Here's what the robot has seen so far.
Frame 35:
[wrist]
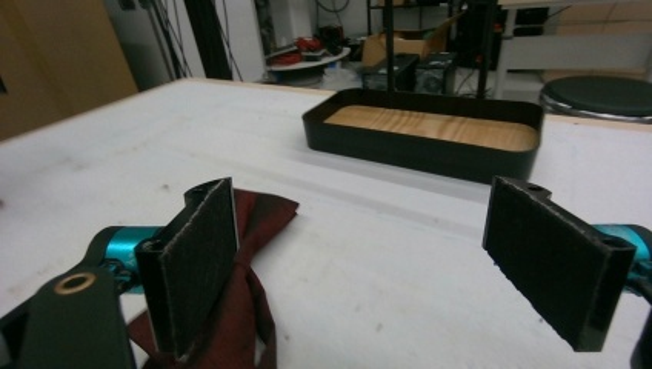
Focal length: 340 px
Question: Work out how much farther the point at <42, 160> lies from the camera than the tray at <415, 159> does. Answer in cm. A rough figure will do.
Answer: 11 cm.

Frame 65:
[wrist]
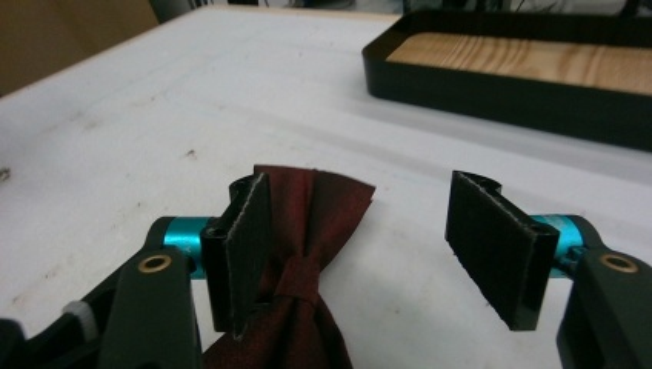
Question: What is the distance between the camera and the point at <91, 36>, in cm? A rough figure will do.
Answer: 148 cm.

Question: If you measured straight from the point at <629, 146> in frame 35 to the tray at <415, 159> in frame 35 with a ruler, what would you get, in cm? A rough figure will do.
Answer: 17 cm.

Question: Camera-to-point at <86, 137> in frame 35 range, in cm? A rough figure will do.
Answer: 42 cm.

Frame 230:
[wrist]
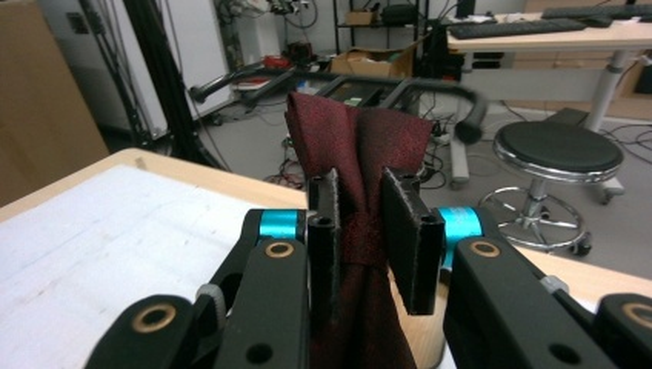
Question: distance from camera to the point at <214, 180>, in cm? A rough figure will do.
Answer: 52 cm.

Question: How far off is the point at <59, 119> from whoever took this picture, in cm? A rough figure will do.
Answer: 158 cm.

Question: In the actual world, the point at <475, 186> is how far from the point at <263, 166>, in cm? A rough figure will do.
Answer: 108 cm.

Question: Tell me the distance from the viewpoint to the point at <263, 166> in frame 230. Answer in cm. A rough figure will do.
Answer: 184 cm.

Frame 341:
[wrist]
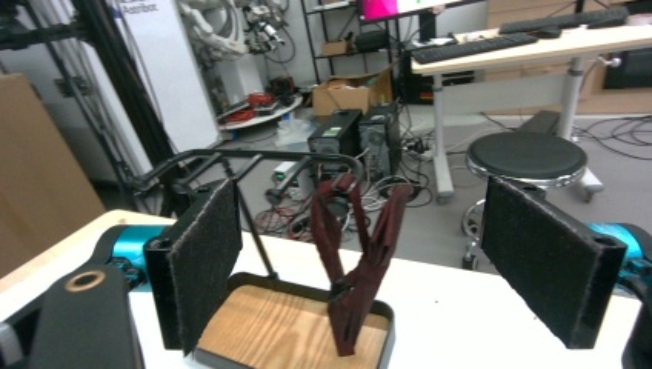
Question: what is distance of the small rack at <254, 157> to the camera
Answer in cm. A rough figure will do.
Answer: 26 cm.

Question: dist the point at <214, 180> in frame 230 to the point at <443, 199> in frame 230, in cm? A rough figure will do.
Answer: 115 cm.

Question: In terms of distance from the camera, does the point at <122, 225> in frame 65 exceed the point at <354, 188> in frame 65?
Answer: Yes.

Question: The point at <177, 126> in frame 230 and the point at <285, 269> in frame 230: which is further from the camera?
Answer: The point at <177, 126> in frame 230.

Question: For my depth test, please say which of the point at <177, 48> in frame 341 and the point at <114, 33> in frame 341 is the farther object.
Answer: The point at <177, 48> in frame 341.

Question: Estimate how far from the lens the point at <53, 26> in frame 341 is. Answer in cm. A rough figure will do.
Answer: 103 cm.

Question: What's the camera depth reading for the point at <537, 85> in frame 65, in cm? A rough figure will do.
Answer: 17 cm.

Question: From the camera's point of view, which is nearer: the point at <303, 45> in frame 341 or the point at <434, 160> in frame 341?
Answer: The point at <434, 160> in frame 341.

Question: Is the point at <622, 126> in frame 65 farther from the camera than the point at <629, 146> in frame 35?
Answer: No.

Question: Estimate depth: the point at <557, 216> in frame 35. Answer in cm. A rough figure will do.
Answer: 7 cm.

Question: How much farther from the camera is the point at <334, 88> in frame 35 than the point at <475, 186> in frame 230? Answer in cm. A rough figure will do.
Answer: 91 cm.

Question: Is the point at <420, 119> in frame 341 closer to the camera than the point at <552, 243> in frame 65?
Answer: No.

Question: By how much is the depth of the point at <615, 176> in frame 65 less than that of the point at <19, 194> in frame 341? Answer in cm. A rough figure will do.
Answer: 137 cm.

